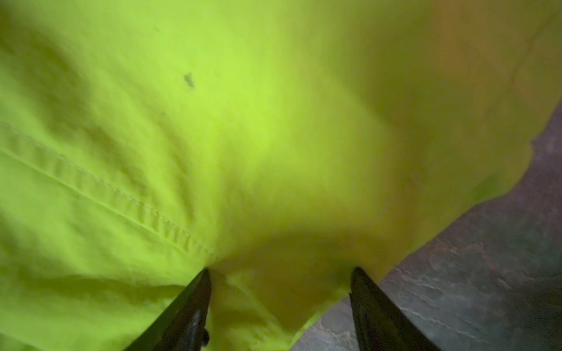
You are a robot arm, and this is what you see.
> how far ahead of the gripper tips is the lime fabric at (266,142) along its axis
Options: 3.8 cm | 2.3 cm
2.3 cm
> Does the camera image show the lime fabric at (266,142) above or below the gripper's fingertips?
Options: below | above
above
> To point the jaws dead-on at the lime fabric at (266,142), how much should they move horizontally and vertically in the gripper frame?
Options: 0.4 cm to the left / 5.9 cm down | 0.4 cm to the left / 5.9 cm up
0.4 cm to the left / 5.9 cm up
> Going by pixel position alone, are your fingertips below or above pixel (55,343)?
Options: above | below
above
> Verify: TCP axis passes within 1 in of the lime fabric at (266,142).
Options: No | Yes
No
